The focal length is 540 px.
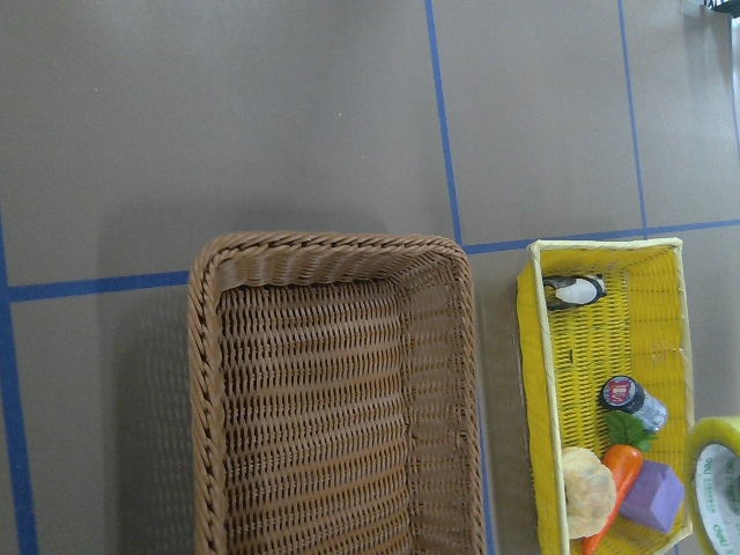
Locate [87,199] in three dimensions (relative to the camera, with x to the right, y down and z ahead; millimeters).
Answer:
(-187, -53, 355)

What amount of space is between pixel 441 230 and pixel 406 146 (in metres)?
0.09

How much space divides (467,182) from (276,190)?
0.749 ft

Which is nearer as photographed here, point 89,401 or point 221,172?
point 89,401

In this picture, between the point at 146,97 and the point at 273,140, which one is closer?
the point at 146,97

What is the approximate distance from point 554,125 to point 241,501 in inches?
22.02

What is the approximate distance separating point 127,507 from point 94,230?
0.609 feet

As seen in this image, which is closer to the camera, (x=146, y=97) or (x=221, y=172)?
(x=146, y=97)

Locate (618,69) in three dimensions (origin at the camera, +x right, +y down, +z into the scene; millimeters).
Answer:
(358, -303, 774)

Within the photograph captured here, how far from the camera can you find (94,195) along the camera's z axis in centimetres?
35.8

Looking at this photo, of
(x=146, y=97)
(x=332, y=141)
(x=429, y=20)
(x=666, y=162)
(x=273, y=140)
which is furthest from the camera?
(x=666, y=162)

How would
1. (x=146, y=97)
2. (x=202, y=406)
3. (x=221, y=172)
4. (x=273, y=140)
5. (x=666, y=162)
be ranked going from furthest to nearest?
1. (x=666, y=162)
2. (x=273, y=140)
3. (x=221, y=172)
4. (x=146, y=97)
5. (x=202, y=406)

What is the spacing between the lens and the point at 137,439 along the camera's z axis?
1.190 ft

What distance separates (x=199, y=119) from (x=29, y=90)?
0.11 metres

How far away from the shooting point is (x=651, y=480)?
664 millimetres

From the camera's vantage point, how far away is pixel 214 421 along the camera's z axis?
334 millimetres

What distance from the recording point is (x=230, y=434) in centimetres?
39.4

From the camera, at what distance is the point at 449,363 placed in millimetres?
476

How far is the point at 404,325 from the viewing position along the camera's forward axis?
50.0 cm

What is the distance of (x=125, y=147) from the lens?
0.37 metres

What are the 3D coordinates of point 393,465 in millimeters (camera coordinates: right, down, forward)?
(21, 167, 483)

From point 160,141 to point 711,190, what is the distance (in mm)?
940

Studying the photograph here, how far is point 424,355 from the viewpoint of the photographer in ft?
1.60
